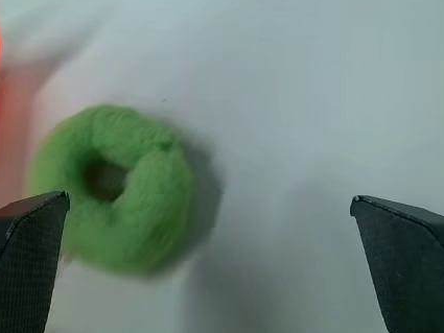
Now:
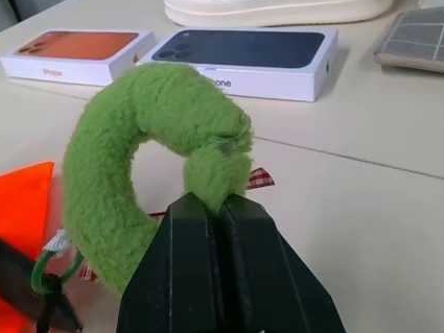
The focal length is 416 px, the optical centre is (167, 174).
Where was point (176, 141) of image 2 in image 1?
moved
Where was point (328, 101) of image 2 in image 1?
out of view
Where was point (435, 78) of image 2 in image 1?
out of view
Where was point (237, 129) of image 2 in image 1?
moved
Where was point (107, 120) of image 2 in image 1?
moved
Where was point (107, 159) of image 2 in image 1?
moved
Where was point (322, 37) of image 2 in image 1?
out of view
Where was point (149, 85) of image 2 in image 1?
moved
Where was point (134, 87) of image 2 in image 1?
moved
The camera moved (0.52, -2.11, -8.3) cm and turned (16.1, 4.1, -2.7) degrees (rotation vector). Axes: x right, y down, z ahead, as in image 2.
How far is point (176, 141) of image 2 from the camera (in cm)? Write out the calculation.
Match in image 1: it moved, so can't triangulate
Depth ~ 9.9 cm
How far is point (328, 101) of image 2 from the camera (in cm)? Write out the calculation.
Match in image 1: out of view, so can't triangulate
Depth ~ 33.4 cm
